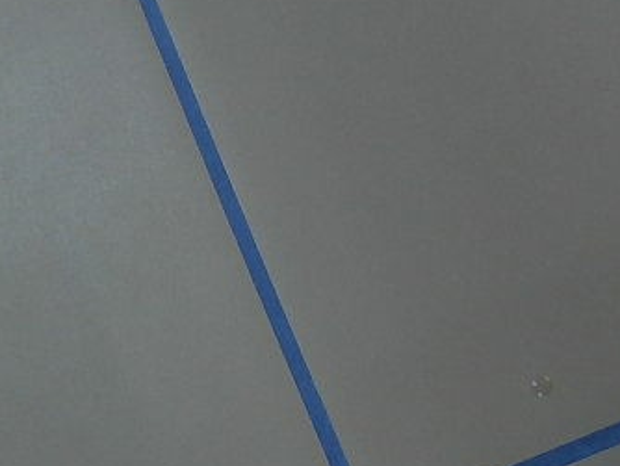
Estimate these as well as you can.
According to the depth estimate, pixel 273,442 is 46.2 centimetres from the camera.
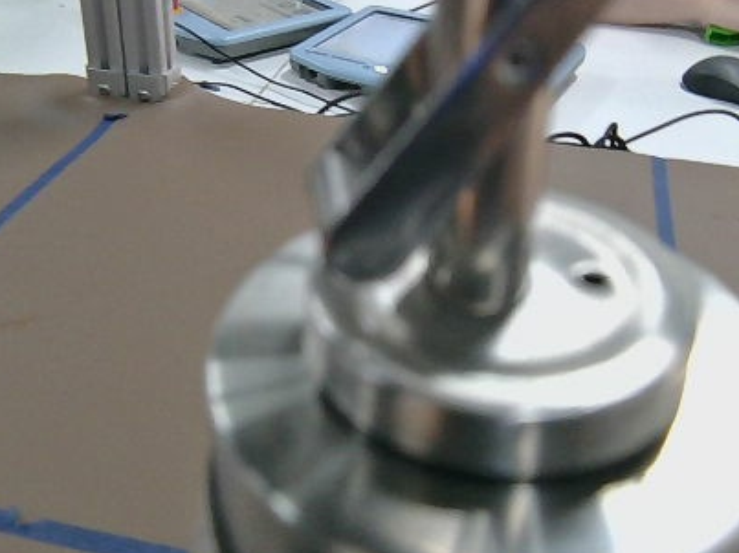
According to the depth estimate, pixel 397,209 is 15.1 centimetres from the camera.
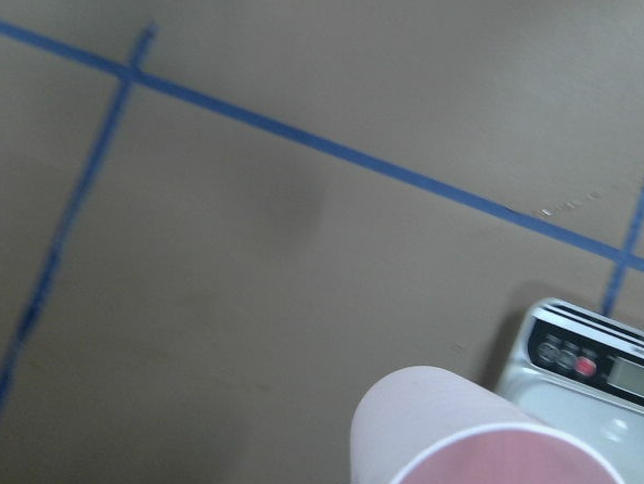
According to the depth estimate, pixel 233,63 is 37.0 centimetres from the camera.
